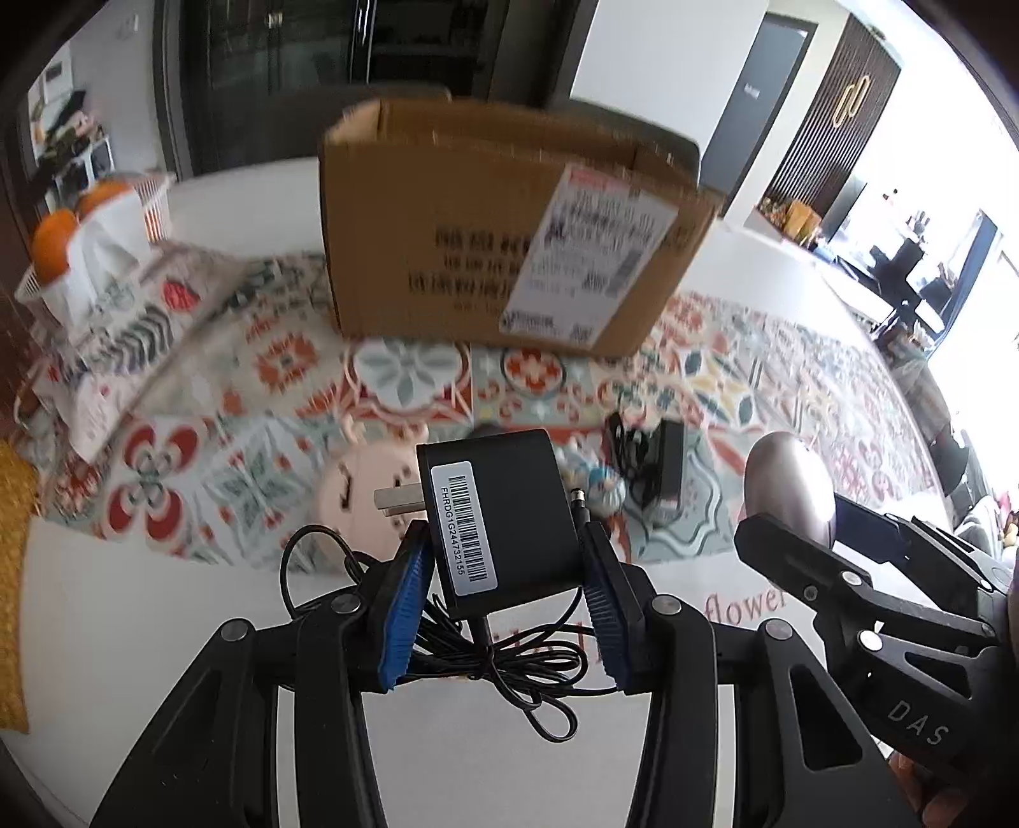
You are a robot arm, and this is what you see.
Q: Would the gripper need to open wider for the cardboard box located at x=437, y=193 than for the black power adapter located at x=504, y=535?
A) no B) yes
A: B)
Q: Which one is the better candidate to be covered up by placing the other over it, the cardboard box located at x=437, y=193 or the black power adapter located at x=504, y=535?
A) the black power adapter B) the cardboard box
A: A)
